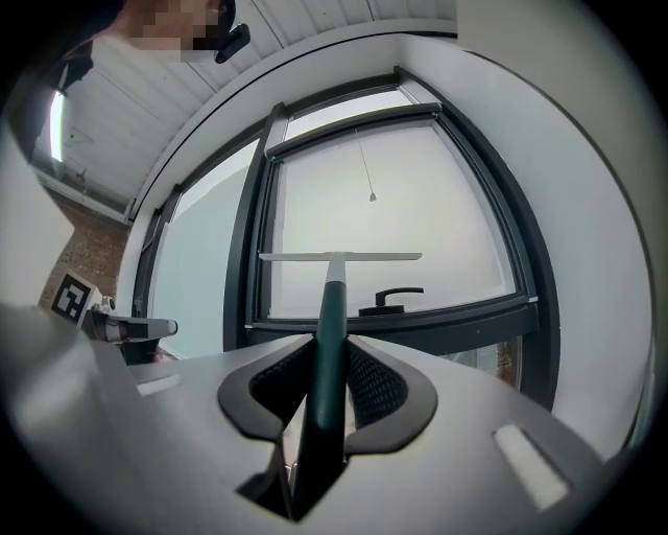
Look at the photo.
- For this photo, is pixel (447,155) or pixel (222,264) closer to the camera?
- Pixel (447,155).
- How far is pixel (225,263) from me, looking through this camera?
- About 62.5 centimeters.
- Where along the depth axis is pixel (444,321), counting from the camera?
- About 29.9 centimeters.
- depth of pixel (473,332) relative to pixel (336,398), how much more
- About 19.5 centimeters.
